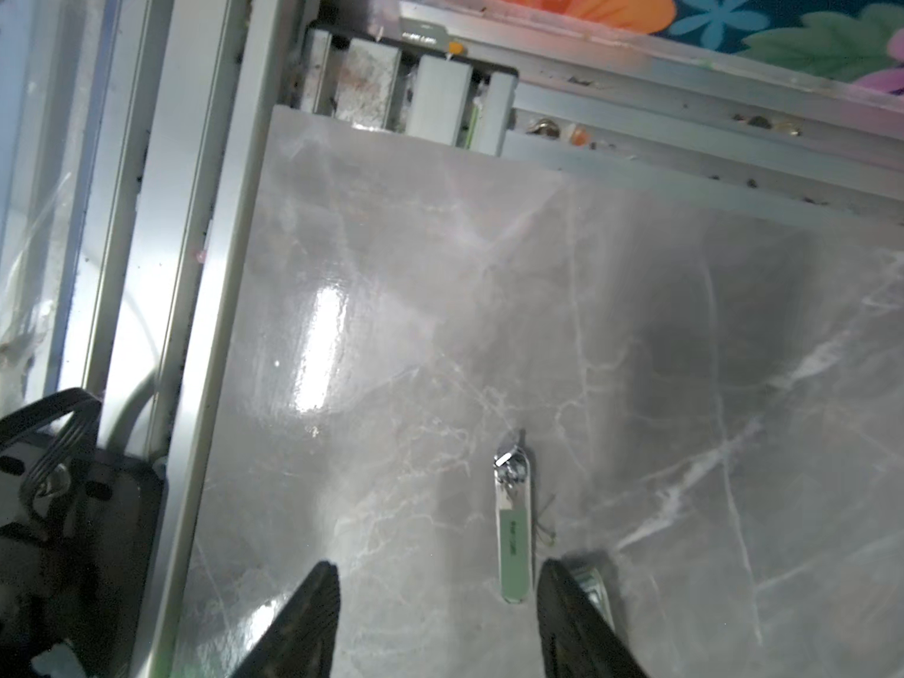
How far across, left or right, is the green clipper seen at x=513, y=541 from the jaws?
For the fingers to line up with the green clipper seen at x=513, y=541, the hand should shift 2.6 centimetres right.
How far forward is the green clipper seen at x=513, y=541, measured from the fingertips along where the gripper points?
Along the gripper's pointing direction, the green clipper seen at x=513, y=541 lies ahead of the fingertips by 4.3 centimetres.
